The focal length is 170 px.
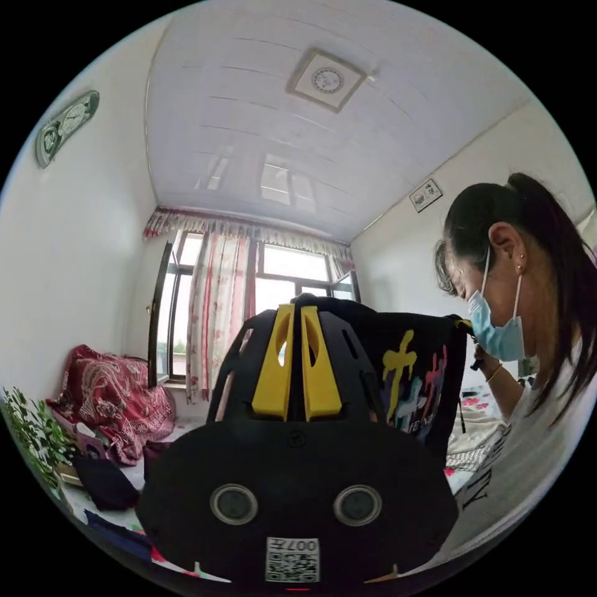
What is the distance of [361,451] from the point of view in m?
0.042

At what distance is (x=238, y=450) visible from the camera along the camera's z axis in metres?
0.041

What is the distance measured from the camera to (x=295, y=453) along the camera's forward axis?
1.66 inches

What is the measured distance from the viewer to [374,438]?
0.045 meters

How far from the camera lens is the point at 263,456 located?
1.60 inches
